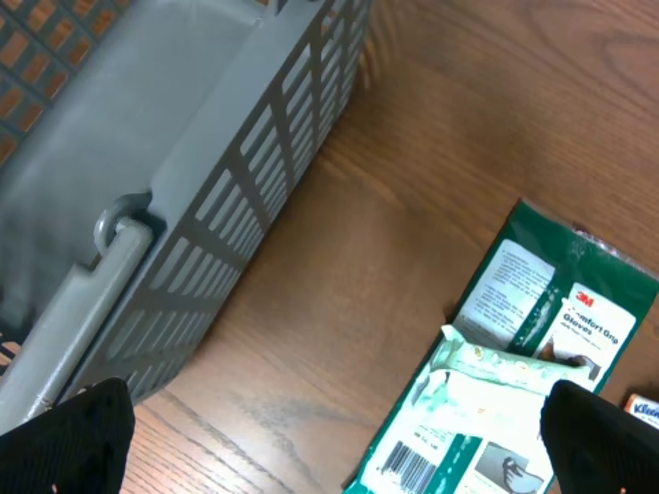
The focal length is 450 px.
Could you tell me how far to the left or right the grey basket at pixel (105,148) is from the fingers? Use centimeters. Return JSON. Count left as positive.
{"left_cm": 21.0}
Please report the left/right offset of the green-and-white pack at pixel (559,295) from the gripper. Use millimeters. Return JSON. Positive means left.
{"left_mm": -194}
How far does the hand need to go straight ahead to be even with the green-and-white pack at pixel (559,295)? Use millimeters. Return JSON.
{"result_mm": 254}
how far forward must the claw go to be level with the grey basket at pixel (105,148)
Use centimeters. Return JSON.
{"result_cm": 33.4}
